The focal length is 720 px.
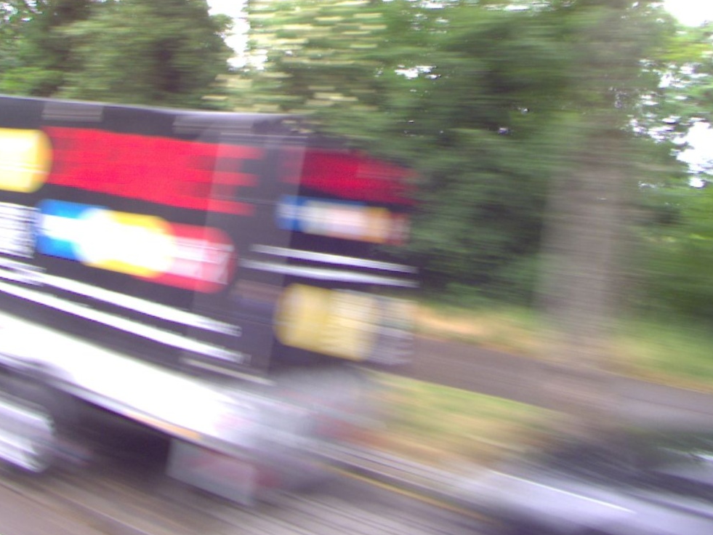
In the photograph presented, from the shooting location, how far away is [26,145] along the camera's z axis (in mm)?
4459

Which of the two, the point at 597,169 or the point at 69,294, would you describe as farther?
the point at 597,169

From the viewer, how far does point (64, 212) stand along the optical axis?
422 centimetres

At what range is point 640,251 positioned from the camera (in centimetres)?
1107

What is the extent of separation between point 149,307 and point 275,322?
27.2 inches

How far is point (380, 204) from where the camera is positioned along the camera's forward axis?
4416 millimetres

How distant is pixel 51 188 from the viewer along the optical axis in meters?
4.27

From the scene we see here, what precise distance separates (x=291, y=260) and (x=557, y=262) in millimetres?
8626

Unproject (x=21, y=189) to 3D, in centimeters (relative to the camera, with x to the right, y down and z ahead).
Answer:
(-215, -48, 447)

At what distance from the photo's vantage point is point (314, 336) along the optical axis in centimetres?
407

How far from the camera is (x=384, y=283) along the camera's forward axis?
473cm

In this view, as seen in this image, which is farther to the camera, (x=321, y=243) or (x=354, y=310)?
(x=354, y=310)

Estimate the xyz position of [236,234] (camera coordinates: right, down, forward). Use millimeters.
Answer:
(-601, -160, 3541)

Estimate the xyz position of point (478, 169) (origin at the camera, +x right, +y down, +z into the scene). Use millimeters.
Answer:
(2061, -1613, 12362)

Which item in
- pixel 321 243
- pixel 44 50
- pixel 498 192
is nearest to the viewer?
pixel 321 243

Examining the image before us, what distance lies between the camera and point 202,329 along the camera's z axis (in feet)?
11.8

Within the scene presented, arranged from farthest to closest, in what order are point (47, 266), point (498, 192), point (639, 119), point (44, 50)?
point (44, 50) → point (498, 192) → point (639, 119) → point (47, 266)

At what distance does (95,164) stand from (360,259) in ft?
5.43

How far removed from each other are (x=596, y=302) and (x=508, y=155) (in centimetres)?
690

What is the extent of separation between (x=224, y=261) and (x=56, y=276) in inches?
50.9

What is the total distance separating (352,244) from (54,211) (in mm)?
1830

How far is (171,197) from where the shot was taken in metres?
3.72
